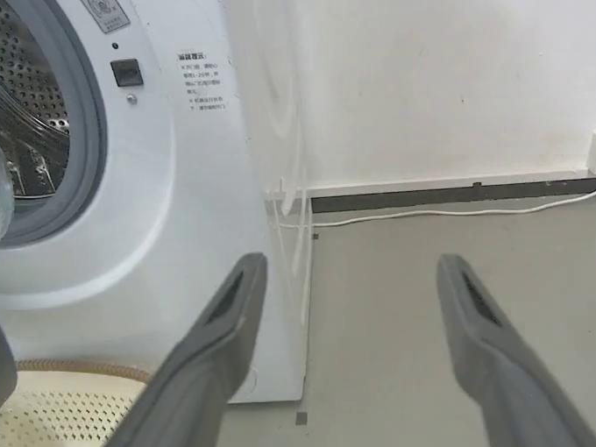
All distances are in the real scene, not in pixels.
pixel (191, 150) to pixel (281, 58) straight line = 12.9 in
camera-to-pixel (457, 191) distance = 38.3 in
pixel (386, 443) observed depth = 21.9 in
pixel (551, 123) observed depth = 34.8 in
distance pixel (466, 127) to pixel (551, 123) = 7.3 in
